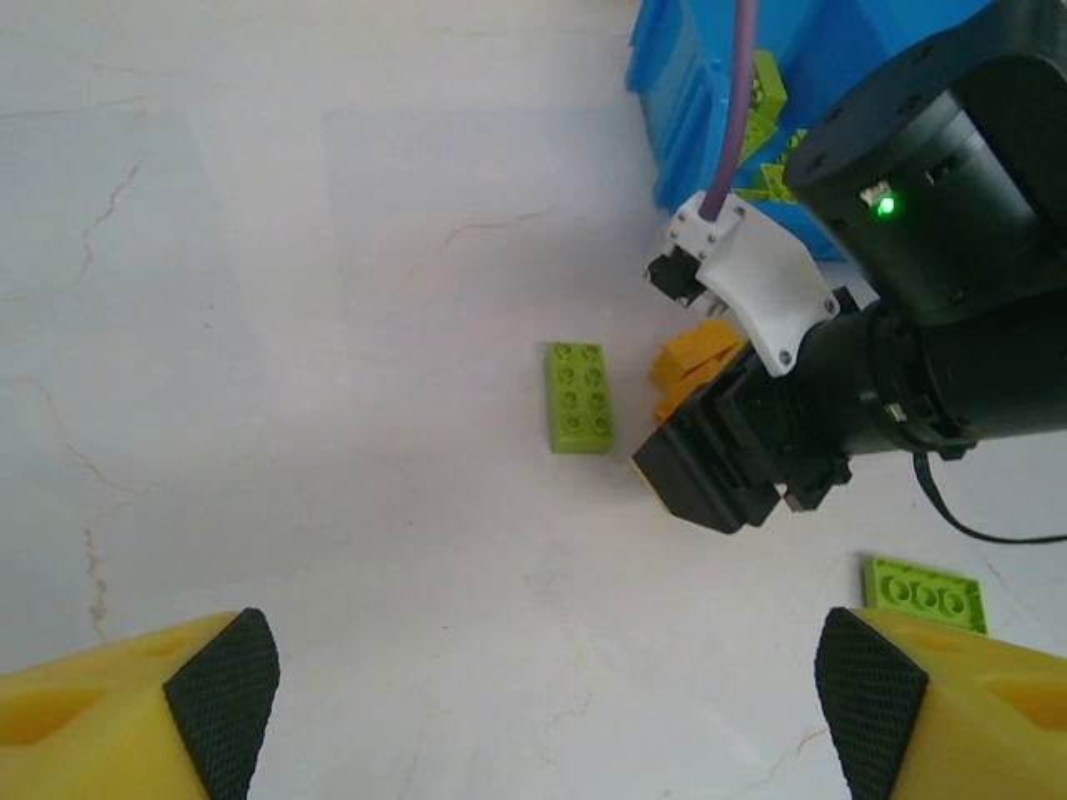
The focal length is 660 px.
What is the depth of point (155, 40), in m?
0.481
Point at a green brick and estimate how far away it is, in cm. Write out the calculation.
Position in the image: (577, 395)
Endpoints: (575, 344), (582, 454)
Size in the image = sqrt((582 - 575)**2 + (454 - 344)**2) = 110 px
Physical size ~ 6.5 cm
Depth = focal length * physical size / size in the image = 660 * 6.5 / 110 = 39.0 cm
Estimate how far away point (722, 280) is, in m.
0.246
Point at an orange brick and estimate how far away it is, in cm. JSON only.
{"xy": [697, 355], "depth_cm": 38.3}
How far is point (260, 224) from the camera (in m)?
0.415
